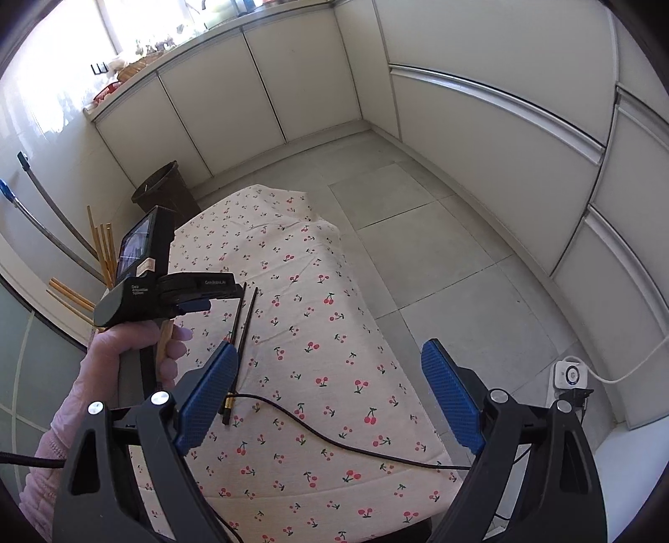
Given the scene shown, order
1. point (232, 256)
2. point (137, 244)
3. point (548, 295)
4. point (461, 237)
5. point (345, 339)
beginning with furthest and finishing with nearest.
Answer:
1. point (461, 237)
2. point (548, 295)
3. point (232, 256)
4. point (345, 339)
5. point (137, 244)

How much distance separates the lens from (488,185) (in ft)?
1.72

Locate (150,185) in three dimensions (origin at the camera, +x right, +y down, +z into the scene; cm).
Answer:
(-84.3, -42.3, 93.7)

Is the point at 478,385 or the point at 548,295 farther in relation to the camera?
the point at 548,295

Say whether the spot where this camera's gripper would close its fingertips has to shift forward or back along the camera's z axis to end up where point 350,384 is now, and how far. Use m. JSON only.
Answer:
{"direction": "forward", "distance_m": 0.125}

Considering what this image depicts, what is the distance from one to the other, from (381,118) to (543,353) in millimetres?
1038

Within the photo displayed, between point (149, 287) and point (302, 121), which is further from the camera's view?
point (302, 121)

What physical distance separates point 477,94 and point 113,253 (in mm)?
729

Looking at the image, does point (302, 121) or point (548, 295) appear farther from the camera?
point (302, 121)

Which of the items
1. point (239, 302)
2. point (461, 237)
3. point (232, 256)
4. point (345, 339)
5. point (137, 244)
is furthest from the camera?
point (461, 237)

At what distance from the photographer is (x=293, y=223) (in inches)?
17.38

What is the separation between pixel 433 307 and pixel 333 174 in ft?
2.29

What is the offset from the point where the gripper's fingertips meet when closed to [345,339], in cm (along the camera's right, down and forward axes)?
(1.6, 3.6, 15.9)

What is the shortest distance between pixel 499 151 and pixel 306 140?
97.0 centimetres

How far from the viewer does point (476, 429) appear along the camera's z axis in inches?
2.37

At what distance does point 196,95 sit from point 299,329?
1125 mm

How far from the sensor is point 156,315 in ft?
0.58

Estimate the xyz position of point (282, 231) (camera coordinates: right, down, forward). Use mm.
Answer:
(-82, -76, 435)

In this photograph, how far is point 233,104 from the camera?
0.90 meters

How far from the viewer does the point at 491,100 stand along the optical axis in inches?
14.06

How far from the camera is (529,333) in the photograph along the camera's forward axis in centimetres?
44.4

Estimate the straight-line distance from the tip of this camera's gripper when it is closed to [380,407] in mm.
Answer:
148

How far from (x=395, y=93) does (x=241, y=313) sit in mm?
856

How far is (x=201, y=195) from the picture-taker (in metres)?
1.19

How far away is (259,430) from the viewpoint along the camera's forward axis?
24.5 cm

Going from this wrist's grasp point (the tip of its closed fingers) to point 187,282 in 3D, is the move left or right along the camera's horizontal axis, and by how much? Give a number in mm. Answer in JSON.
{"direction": "left", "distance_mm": 125}

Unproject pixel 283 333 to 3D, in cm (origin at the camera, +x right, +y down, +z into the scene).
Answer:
(-5.9, 7.3, 31.4)
